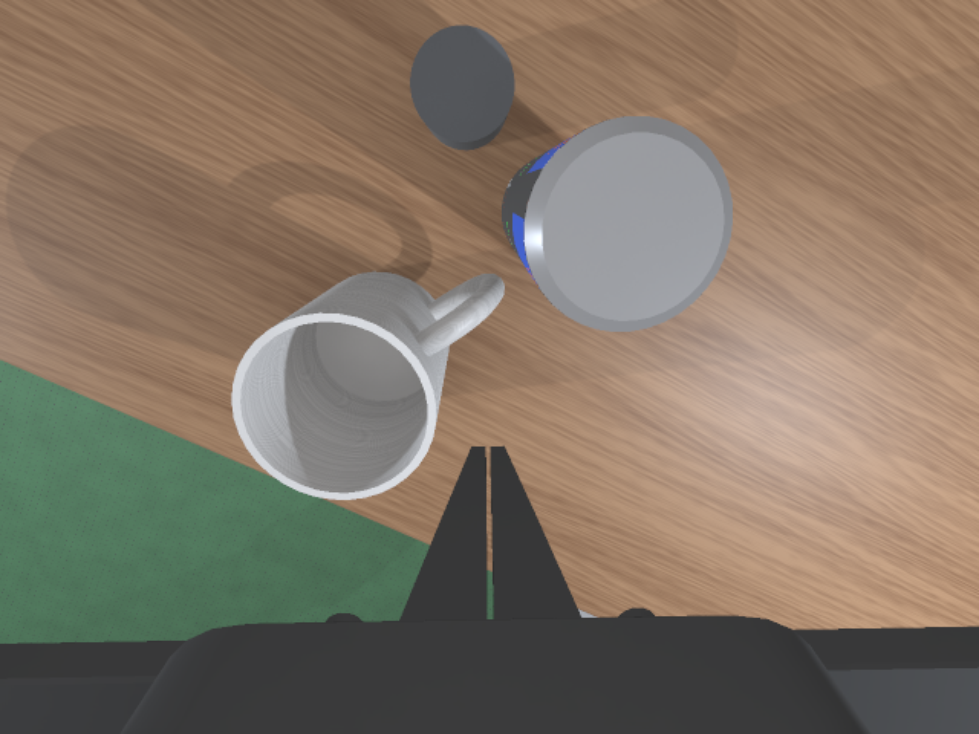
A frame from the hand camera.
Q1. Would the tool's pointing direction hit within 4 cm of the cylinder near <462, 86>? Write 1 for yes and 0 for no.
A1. 0

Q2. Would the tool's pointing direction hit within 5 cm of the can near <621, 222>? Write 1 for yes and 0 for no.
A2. 0

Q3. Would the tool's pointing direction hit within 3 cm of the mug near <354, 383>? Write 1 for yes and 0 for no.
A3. 0

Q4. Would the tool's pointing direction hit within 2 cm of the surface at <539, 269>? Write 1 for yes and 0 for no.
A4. 0

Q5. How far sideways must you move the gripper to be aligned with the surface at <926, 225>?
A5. 22.1 cm to the right

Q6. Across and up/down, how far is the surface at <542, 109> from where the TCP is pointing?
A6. 2.6 cm to the right, 9.4 cm up

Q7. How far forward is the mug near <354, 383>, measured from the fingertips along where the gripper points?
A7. approximately 14.5 cm

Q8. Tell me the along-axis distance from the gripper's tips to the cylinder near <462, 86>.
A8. approximately 11.1 cm

